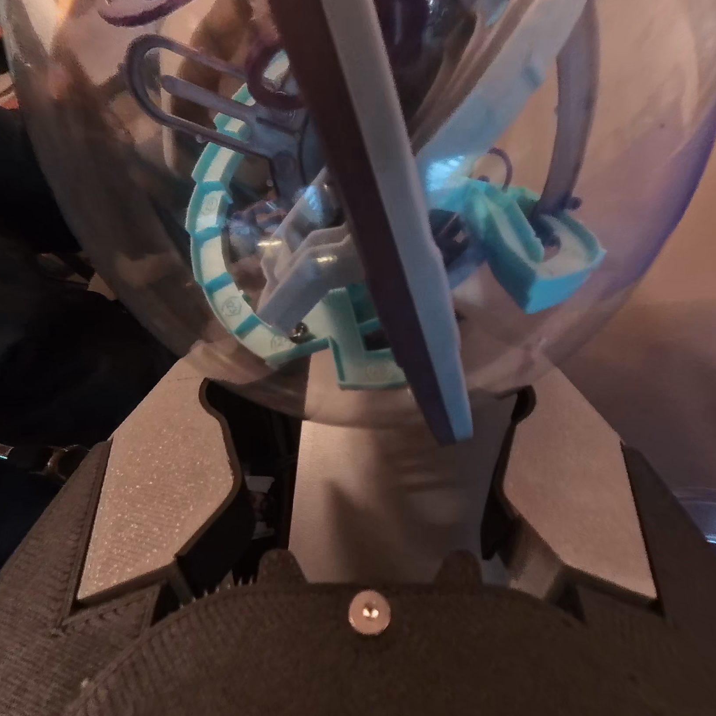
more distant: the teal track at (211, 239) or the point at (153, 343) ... the point at (153, 343)
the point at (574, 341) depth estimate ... 74 mm
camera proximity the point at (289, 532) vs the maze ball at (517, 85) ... the maze ball at (517, 85)
